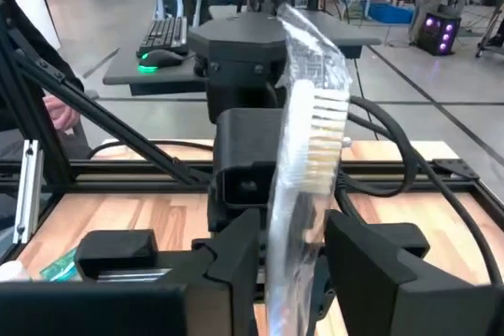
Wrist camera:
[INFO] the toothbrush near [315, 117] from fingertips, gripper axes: right by 4 mm, up by 39 mm, back by 12 mm
